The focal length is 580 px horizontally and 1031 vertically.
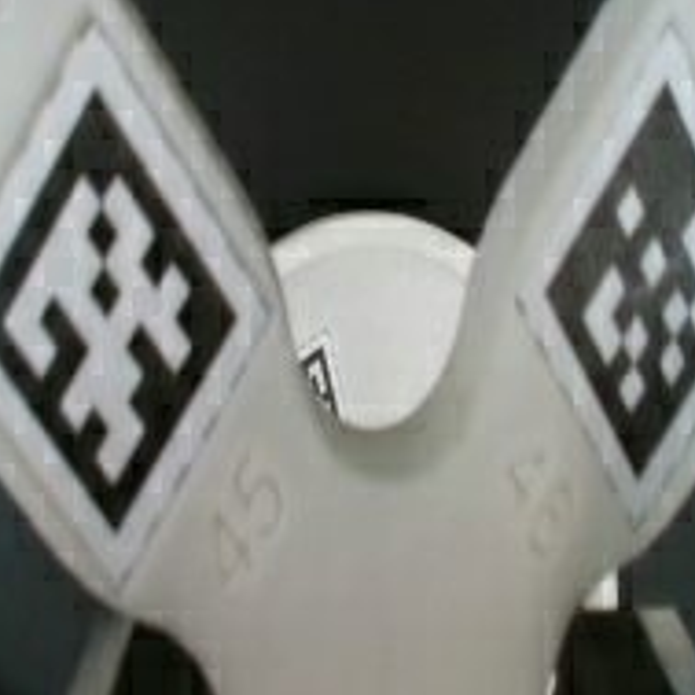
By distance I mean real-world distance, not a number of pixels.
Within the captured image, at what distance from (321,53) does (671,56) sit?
0.557 feet

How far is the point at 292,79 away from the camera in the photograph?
222mm

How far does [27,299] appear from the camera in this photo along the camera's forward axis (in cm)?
6.0

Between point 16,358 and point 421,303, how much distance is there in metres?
0.182

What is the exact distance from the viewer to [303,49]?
8.72 inches

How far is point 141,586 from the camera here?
67 mm

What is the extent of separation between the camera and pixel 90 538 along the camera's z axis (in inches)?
2.57

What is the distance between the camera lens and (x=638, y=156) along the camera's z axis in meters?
0.067

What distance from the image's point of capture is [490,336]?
69 mm

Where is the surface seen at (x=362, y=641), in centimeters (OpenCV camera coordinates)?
(0.2, 2.1, 7.4)

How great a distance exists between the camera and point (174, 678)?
7.3cm

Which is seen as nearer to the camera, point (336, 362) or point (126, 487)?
point (126, 487)

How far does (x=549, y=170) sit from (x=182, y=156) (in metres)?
0.041

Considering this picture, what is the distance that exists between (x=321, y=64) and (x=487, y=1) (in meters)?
0.067

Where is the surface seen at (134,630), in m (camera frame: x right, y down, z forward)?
(-0.027, 0.020, 0.074)

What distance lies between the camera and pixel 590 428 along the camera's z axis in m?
0.072

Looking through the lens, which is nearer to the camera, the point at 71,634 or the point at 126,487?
the point at 126,487

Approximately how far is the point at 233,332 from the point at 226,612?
0.020 meters

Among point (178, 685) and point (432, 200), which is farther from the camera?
point (432, 200)

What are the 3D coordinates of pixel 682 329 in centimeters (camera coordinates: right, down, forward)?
(4.0, -0.1, 7.1)
